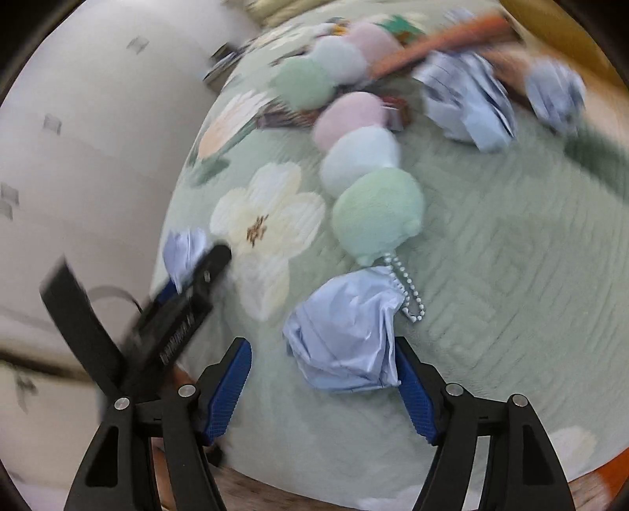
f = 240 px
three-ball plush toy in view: Yes.
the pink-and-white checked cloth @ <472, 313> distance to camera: No pink-and-white checked cloth visible.
